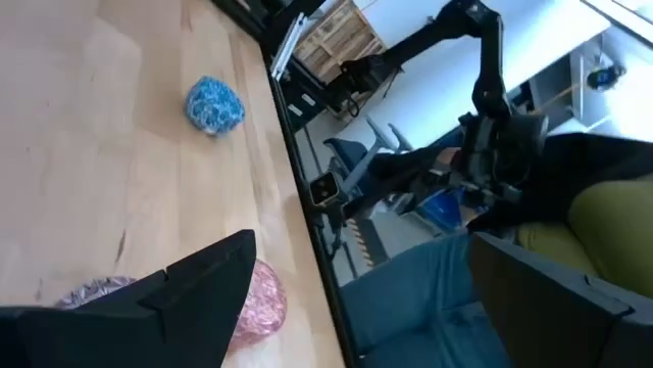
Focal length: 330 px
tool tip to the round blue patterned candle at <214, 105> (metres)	0.30
